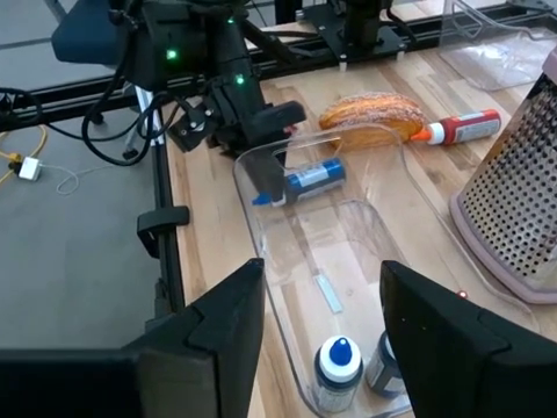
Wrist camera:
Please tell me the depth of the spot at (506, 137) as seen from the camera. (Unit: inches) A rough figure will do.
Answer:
13 inches.
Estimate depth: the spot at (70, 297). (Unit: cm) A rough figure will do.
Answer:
138 centimetres.
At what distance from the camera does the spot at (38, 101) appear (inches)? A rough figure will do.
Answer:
24 inches.
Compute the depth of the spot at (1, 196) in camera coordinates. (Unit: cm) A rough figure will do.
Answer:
174 centimetres.
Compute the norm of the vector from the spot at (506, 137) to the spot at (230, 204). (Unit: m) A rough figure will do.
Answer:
0.31 metres.
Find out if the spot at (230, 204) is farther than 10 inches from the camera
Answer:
Yes.
